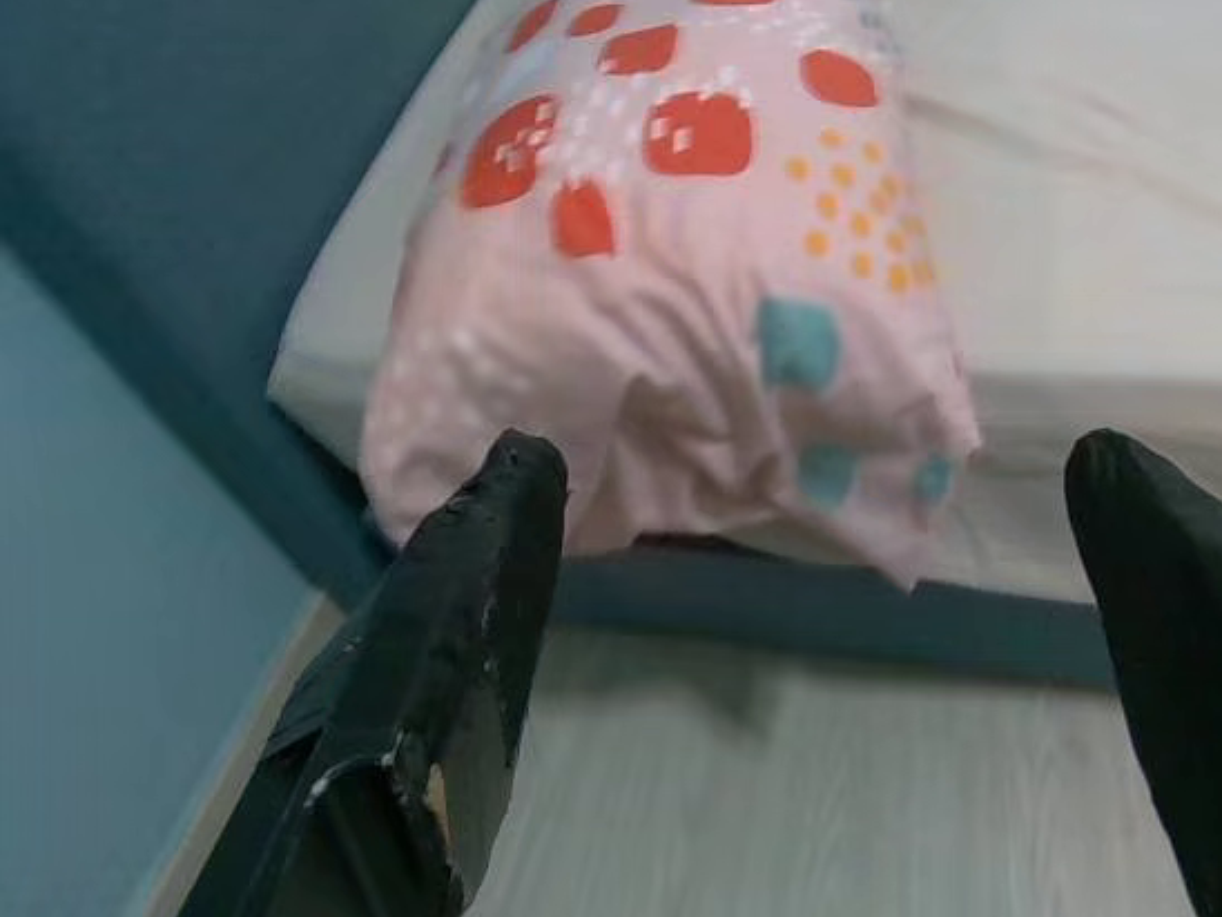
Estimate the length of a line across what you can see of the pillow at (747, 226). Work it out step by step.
Physical span ≈ 29.3 cm
Edge pixels: (428, 200), (923, 241)
Apparent span = sqrt((923 - 428)^2 + (241 - 200)^2) = 497 px
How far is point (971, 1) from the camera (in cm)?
86.8
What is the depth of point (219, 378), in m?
0.698
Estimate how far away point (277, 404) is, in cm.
75.0
